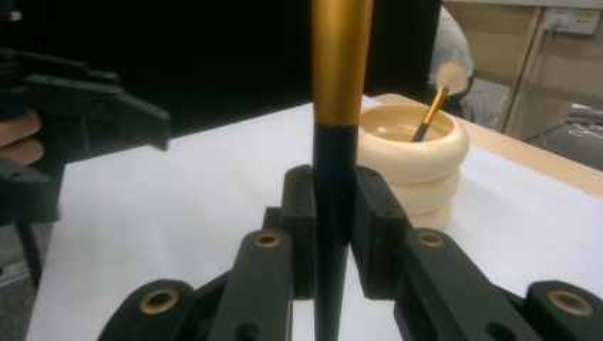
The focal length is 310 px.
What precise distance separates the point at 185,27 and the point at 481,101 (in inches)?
84.98

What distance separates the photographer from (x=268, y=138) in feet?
1.516

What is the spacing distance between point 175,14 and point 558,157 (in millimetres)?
562

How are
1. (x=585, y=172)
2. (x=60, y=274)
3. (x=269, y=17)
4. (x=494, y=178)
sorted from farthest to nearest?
(x=269, y=17)
(x=585, y=172)
(x=494, y=178)
(x=60, y=274)

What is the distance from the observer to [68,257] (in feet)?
0.937

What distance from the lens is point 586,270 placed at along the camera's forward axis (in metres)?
0.240

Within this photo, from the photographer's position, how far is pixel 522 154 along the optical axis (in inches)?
16.64

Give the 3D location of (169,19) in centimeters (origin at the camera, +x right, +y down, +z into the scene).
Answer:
(-18.6, -21.5, 43.7)

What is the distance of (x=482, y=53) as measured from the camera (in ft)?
4.818

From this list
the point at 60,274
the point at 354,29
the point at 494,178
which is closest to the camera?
the point at 354,29

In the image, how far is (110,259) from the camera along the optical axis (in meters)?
0.281

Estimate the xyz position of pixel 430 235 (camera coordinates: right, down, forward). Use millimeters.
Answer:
(29, 15, 70)

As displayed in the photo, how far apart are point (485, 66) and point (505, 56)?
101 millimetres

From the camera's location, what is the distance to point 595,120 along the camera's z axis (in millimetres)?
1758

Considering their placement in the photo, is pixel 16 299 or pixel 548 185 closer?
pixel 548 185

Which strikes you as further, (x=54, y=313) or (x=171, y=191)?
(x=171, y=191)

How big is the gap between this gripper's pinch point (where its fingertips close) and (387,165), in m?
0.130

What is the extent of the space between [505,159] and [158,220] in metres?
0.407

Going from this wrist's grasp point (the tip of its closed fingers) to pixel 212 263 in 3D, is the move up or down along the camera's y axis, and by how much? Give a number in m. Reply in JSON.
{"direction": "down", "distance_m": 0.075}

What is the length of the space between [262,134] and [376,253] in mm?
416

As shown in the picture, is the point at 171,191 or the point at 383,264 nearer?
the point at 383,264

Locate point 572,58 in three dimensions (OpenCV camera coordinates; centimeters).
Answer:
(107.0, -44.0, 121.1)

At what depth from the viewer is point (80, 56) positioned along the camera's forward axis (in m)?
0.413

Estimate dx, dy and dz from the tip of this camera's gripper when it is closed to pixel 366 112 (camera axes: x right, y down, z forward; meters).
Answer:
(0.050, -0.059, 0.169)

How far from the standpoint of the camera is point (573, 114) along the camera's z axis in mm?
1772

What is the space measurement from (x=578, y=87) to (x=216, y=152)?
1508 millimetres

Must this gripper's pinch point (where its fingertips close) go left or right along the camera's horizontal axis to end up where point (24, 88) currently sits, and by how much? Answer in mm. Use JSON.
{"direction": "left", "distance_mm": 166}
